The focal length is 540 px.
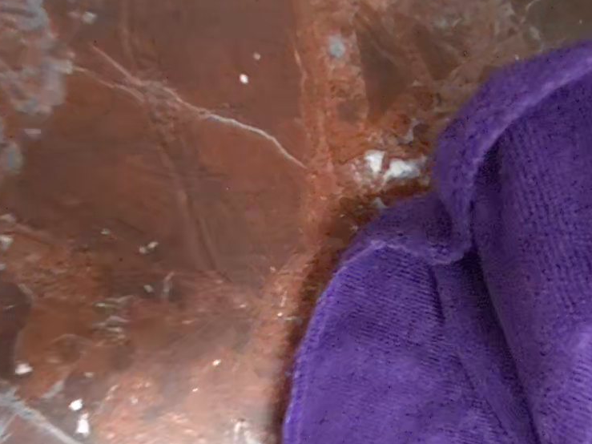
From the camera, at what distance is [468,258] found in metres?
0.155

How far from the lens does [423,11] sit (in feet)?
0.528

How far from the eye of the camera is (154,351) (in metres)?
0.136

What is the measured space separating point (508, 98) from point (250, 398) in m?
0.093

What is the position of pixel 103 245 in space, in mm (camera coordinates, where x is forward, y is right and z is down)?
(130, -48, 6)

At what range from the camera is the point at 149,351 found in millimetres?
135

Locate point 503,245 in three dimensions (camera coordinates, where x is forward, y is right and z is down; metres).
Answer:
(0.130, 0.047, 0.006)

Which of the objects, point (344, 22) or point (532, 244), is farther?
point (344, 22)

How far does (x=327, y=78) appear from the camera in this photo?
151 millimetres

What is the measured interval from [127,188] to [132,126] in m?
0.014

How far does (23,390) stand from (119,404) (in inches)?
0.94

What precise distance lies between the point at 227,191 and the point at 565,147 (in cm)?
7.8

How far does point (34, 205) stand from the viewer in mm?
124

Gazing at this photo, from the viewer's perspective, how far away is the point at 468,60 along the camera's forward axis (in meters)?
0.167

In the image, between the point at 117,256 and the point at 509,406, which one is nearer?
the point at 117,256

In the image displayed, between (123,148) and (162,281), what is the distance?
0.106 feet

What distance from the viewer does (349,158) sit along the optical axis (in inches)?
6.08

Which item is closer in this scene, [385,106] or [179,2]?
[179,2]

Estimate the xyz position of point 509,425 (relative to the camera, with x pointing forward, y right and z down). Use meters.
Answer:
(0.160, 0.062, 0.056)

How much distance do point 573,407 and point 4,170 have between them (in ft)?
0.462

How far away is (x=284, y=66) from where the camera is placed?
147mm
